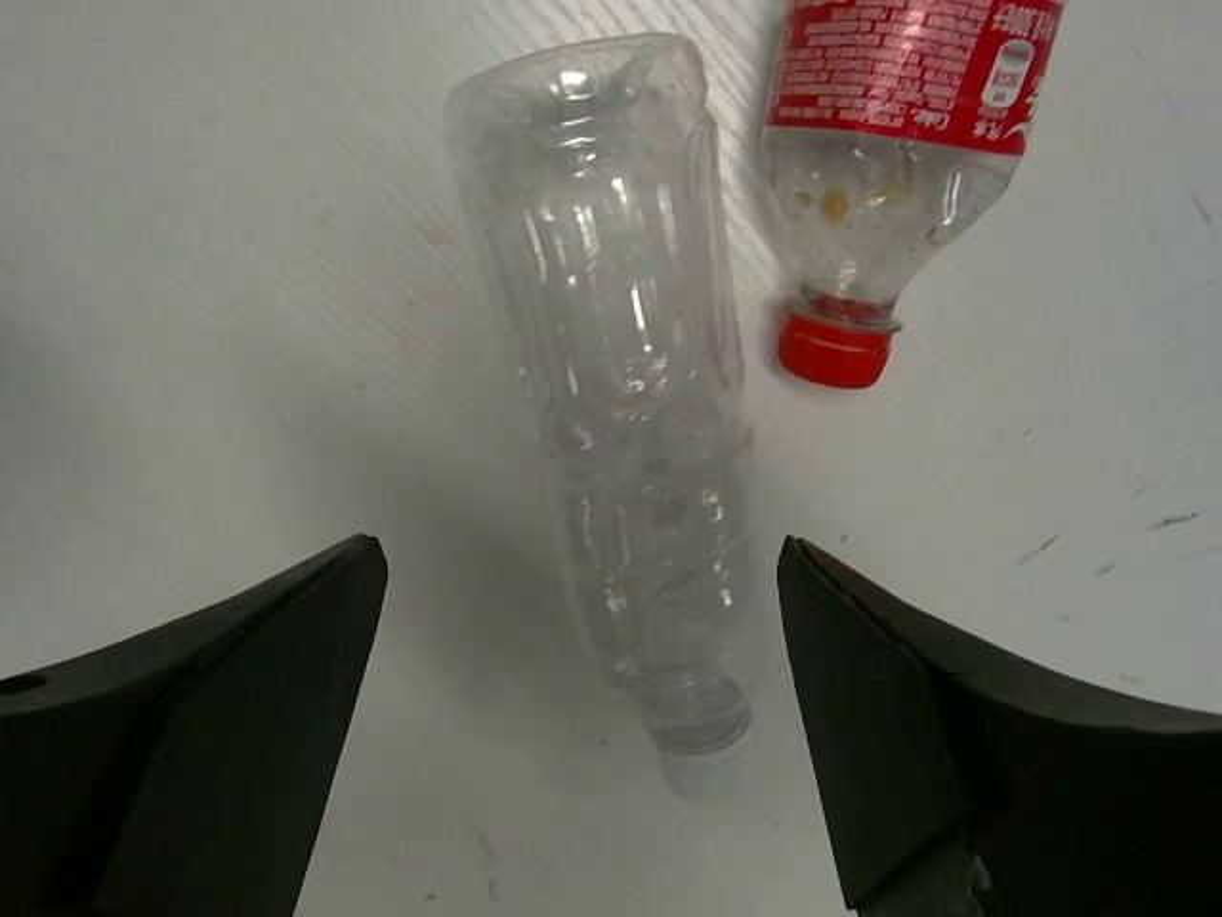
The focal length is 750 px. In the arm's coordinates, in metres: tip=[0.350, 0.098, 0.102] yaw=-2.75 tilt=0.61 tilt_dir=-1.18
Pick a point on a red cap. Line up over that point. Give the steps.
Red cap: pixel (829, 354)
Spot straight below the gripper: (592, 442)
Error right in the picture ≈ 0.064 m
Error up in the picture ≈ 0.032 m
Picture right, in the arm's axes = (cos(yaw), sin(yaw)) = (cos(-2.75), sin(-2.75)) = (-0.924, -0.382)
Picture up, in the arm's axes = (-sin(yaw), cos(yaw)) = (0.382, -0.924)
Move = error right × picture right + error up × picture up = 0.064 × (-0.924, -0.382) + 0.032 × (0.382, -0.924) = (-0.047, -0.054) m
Target = tip + move = (0.350, 0.098) + (-0.047, -0.054) = (0.303, 0.044) m
Distance to move = √((-0.047)² + (-0.054)²) = 0.072 m
Lined up to begin with (within 0.02 m)? 0.072 ≥ 0.02, so no
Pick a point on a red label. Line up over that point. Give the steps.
Red label: pixel (940, 71)
Spot straight below the gripper: (592, 442)
Error right in the picture ≈ 0.075 m
Error up in the picture ≈ 0.096 m
Picture right, in the arm's axes = (cos(yaw), sin(yaw)) = (cos(-2.75), sin(-2.75)) = (-0.924, -0.382)
Picture up, in the arm's axes = (-sin(yaw), cos(yaw)) = (0.382, -0.924)
Move = error right × picture right + error up × picture up = 0.075 × (-0.924, -0.382) + 0.096 × (0.382, -0.924) = (-0.033, -0.117) m
Target = tip + move = (0.350, 0.098) + (-0.033, -0.117) = (0.317, -0.019) m
Distance to move = √((-0.033)² + (-0.117)²) = 0.122 m
Lined up to begin with (within 0.02 m)? 0.122 ≥ 0.02, so no
